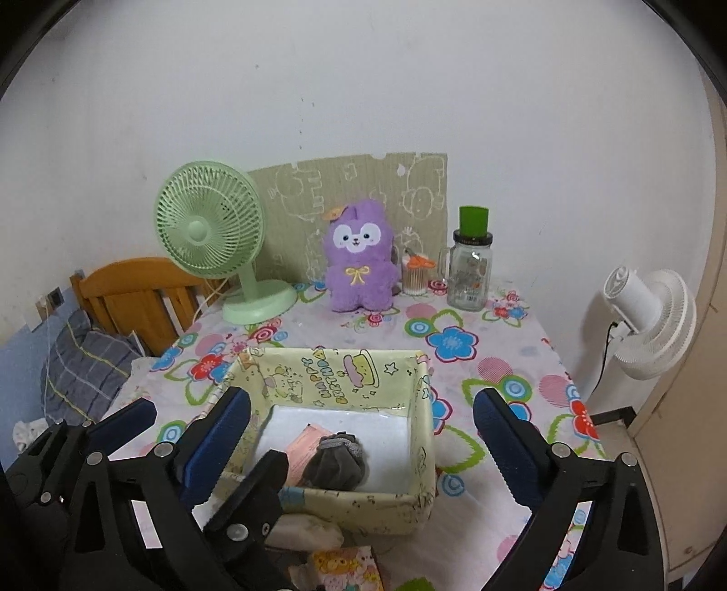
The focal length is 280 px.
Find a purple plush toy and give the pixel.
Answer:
(358,256)

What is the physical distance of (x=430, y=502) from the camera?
14.3 cm

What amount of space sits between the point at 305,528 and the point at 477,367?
0.31 metres

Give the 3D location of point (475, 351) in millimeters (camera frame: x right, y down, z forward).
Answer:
(175, 61, 403)

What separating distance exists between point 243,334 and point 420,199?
45.0 centimetres

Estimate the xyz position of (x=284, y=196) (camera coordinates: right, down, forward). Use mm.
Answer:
(-173, -259, 577)

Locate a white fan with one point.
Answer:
[649, 318]

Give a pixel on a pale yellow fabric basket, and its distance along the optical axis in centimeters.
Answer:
(422, 423), 19.8 centimeters

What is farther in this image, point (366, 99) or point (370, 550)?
point (366, 99)

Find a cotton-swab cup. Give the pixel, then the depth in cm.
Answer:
(416, 272), 54.3 cm

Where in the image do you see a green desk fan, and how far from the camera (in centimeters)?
(213, 237), 39.8 centimeters

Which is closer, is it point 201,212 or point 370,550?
point 370,550

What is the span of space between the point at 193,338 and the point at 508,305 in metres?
0.64

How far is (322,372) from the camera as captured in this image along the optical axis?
11.36 inches

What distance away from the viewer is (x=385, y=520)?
161 millimetres

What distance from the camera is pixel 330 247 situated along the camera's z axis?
21.13 inches

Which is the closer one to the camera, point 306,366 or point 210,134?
point 306,366

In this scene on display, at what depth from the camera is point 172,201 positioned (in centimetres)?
36.6

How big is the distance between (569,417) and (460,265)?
1.017 feet

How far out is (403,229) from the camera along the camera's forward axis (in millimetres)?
587

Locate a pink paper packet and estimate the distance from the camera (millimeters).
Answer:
(301,447), 267 millimeters

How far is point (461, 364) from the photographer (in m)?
0.38

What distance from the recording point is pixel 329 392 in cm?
30.0
